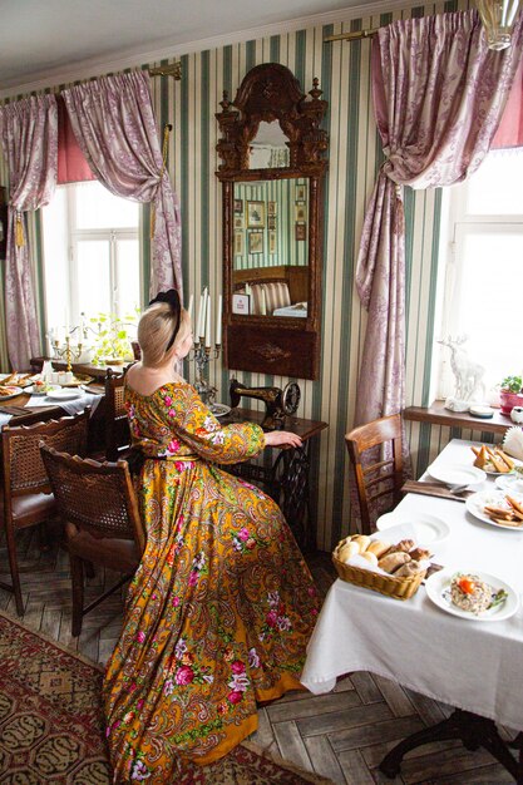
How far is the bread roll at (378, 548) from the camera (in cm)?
159.0
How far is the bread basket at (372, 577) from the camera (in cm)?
143.9
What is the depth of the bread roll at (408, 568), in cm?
146.0
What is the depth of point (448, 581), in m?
1.44
